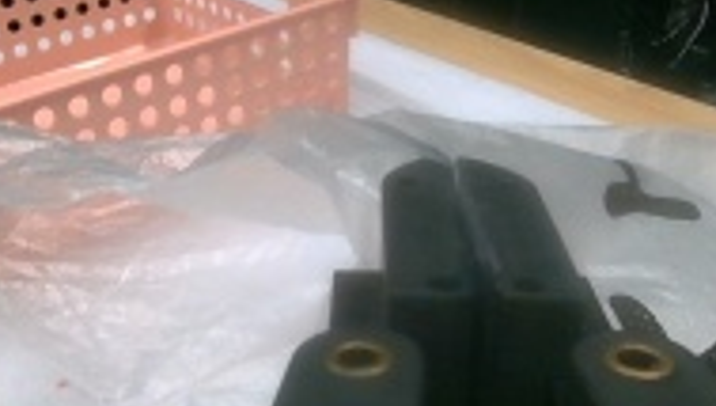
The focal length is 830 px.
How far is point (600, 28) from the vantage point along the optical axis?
173.4cm

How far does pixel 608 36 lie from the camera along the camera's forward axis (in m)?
1.751

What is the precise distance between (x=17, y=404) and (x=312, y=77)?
210 millimetres

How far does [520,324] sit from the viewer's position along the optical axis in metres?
0.078

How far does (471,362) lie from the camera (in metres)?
0.082

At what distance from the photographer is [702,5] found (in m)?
1.845

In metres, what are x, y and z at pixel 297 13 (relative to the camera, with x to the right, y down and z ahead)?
(-0.029, -0.091, 0.396)

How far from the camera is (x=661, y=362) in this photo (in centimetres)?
7.2

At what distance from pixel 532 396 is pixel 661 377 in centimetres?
1.5

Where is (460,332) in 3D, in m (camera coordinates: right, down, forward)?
(0.010, 0.013, 0.081)

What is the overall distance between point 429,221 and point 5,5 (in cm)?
48.5

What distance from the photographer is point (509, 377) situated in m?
0.080

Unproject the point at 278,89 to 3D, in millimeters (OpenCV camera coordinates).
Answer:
(-39, -56, 411)

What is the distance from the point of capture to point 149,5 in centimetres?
56.7

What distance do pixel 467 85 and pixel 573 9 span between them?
1.300 metres

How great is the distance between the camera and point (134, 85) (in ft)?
1.171

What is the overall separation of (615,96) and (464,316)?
0.465 m
